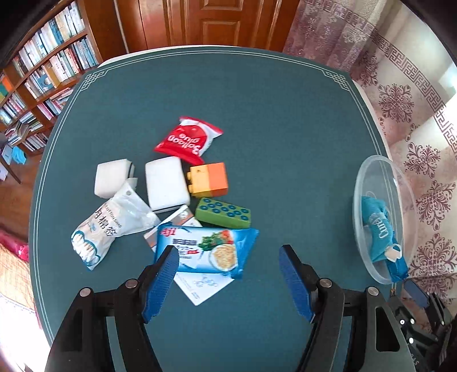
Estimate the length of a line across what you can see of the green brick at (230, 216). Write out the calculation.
Physical size ~ 5.9 cm
Endpoints: (196, 207), (250, 221)
Apparent size = sqrt((250 - 196)**2 + (221 - 207)**2) = 56 px
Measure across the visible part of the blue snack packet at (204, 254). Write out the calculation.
Physical size ~ 4.5 cm
Endpoints: (203, 272), (208, 227)
Apparent size = sqrt((208 - 203)**2 + (272 - 227)**2) = 45 px
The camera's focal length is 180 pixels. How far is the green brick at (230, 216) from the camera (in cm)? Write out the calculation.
Depth = focal length * physical size / apparent size = 180 * 5.9 / 56 = 19.0 cm
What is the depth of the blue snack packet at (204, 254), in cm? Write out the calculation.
Depth = focal length * physical size / apparent size = 180 * 4.5 / 45 = 18.0 cm
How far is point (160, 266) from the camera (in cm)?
8.5
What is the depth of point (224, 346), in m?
0.172
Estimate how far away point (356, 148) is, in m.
0.260
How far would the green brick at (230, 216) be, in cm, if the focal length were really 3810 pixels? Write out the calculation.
Depth = focal length * physical size / apparent size = 3810 * 5.9 / 56 = 401.4 cm
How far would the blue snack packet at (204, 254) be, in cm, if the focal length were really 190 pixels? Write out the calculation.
Depth = focal length * physical size / apparent size = 190 * 4.5 / 45 = 19.0 cm
